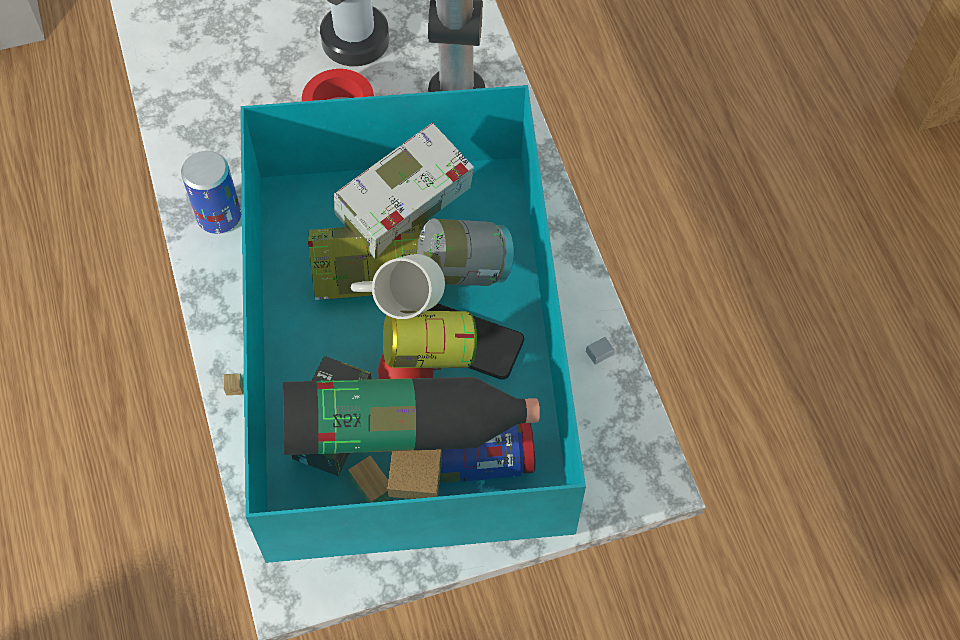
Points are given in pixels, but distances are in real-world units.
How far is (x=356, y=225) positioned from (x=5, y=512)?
1.162 meters

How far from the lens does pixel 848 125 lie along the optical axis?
2.961 meters

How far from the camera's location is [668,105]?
298.6cm

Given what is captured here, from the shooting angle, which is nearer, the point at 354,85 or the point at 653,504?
the point at 653,504

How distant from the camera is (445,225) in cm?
173.2

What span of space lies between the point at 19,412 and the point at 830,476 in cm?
161.2

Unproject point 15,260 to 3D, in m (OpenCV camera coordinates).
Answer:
(-0.988, -0.127, 2.780)

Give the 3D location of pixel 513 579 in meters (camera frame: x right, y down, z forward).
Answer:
(0.063, 0.487, 2.454)

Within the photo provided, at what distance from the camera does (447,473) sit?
1.670 meters

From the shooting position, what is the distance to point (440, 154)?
1794mm

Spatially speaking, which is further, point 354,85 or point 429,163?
point 354,85

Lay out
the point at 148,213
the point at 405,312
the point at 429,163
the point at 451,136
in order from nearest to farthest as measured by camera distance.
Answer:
the point at 405,312
the point at 429,163
the point at 451,136
the point at 148,213

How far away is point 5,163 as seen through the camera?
2.899 m

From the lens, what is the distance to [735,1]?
3135mm

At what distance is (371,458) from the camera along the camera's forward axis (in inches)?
67.07

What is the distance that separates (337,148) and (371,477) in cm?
50.7

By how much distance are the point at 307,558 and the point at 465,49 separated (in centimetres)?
75.5
